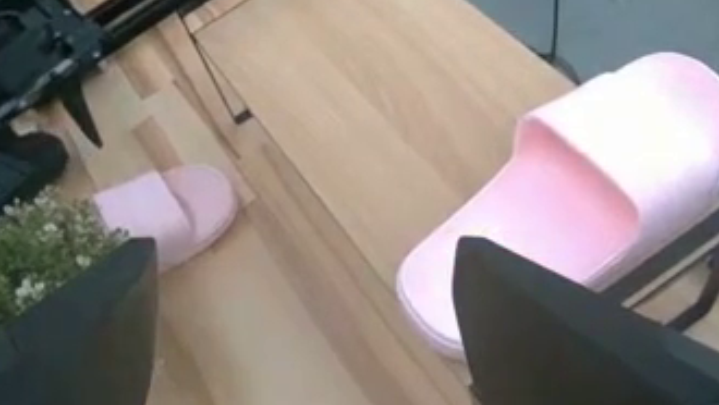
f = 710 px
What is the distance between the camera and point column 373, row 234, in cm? 49.8
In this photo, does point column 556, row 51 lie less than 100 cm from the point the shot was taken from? no
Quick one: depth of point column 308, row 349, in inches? 24.4
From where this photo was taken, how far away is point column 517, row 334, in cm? 9.2
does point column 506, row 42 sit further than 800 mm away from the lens no
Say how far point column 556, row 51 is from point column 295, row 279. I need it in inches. 52.5
